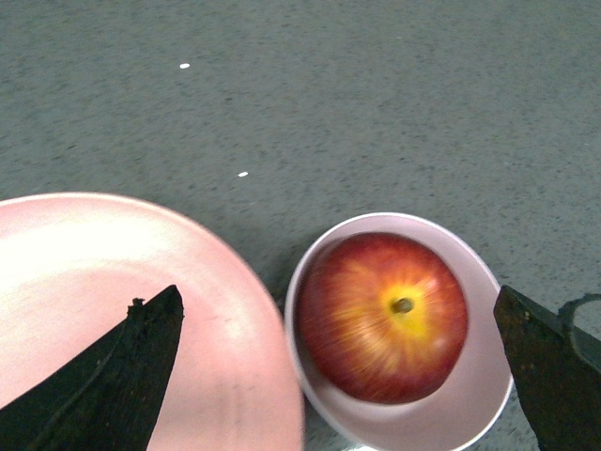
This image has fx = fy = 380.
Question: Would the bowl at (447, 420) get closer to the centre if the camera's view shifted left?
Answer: no

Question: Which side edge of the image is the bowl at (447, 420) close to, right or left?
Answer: right

